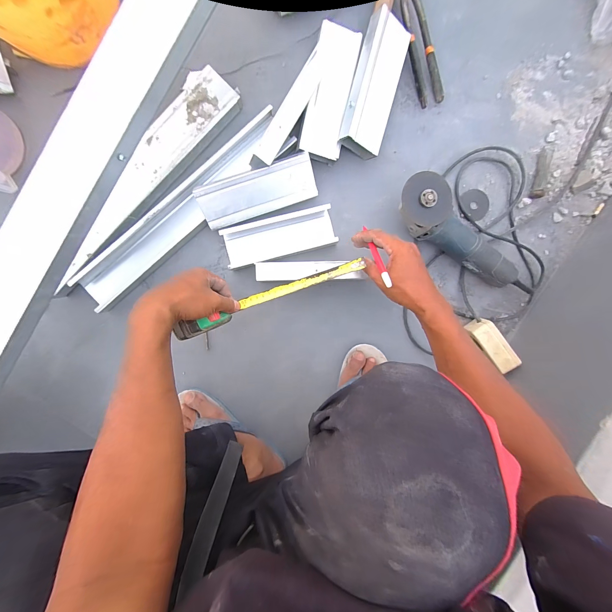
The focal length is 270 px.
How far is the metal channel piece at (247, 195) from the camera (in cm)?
50.1
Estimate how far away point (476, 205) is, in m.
0.548
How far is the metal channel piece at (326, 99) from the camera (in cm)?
49.8
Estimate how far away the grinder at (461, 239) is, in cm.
51.5
